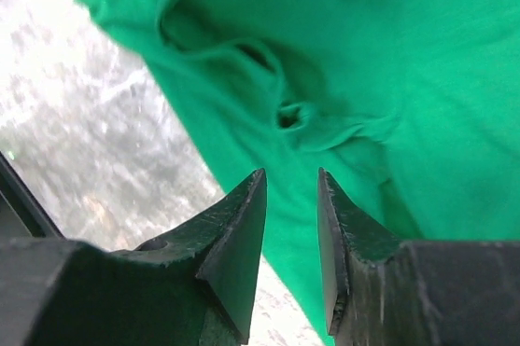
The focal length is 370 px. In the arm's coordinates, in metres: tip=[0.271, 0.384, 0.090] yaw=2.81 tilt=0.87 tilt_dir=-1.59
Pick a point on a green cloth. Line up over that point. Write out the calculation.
Green cloth: at (406, 59)
Where the gripper would land: (336, 158)
Error right in the picture ≈ 0.038 m
Error up in the picture ≈ 0.055 m
Picture right, in the arm's axes = (cos(yaw), sin(yaw)) = (cos(2.81), sin(2.81)) = (-0.946, 0.326)
Picture up, in the arm's axes = (-sin(yaw), cos(yaw)) = (-0.326, -0.946)
Move = error right × picture right + error up × picture up = 0.038 × (-0.946, 0.326) + 0.055 × (-0.326, -0.946) = (-0.054, -0.040) m
Target = tip + move = (0.271, 0.384) + (-0.054, -0.040) = (0.217, 0.344) m
Length of the move = √((-0.054)² + (-0.040)²) = 0.067 m
Already lined up (within 0.02 m)? 0.067 ≥ 0.02, so no
